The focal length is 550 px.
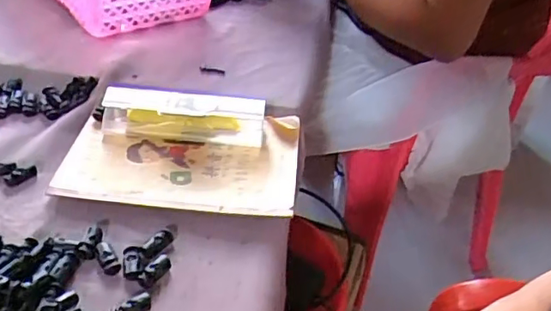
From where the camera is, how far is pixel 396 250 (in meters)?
1.101

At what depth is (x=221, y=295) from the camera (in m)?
0.412

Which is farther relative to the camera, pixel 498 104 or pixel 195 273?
pixel 498 104

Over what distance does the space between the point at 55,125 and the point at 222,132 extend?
166 millimetres

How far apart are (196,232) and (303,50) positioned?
1.127ft

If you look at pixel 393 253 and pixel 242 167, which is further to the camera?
pixel 393 253

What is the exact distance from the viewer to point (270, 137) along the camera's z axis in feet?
1.819

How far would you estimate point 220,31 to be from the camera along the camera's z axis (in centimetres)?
72.9

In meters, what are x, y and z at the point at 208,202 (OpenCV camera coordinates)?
(-0.057, 0.040, 0.470)

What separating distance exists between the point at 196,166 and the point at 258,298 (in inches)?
5.85

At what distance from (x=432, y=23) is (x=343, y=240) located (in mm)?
343

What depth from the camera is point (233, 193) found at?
0.481 metres

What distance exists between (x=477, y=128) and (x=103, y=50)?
0.568 metres

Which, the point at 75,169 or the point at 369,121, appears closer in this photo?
the point at 75,169

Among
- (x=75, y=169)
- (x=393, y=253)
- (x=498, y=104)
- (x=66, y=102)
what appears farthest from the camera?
(x=393, y=253)

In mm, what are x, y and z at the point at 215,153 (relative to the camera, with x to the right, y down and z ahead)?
(-57, -2, 526)

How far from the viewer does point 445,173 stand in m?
0.901

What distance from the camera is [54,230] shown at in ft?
1.459

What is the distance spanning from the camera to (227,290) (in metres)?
0.417

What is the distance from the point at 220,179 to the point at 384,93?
39.7cm

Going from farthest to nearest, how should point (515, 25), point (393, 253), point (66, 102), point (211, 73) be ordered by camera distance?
point (393, 253)
point (515, 25)
point (211, 73)
point (66, 102)

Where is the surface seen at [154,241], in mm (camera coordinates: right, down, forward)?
(-96, 68, 436)

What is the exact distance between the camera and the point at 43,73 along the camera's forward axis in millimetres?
594
